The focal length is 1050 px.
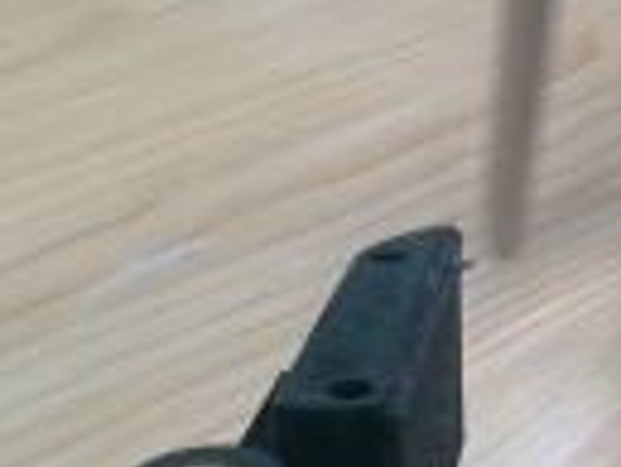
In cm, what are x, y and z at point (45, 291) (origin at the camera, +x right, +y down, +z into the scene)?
(-4.9, 1.1, 21.8)

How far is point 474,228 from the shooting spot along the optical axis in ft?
0.727

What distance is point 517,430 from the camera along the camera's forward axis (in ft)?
0.572

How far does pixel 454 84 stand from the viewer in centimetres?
27.2

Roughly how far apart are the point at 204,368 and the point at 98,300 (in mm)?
30

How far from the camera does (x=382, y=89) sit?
0.272 m

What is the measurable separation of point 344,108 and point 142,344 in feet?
0.297

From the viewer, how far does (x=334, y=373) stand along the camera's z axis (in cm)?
8.1

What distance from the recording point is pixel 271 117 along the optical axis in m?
0.264

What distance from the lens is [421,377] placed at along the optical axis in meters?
0.084

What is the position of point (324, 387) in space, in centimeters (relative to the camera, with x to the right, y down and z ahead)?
(0.1, 1.1, 7.9)

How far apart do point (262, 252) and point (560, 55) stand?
4.38 inches

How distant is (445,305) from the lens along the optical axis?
94mm

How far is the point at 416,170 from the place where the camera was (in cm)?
24.1

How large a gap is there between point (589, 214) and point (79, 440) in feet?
0.366

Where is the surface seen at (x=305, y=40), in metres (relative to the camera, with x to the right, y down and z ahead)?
(0.000, -0.053, 0.296)
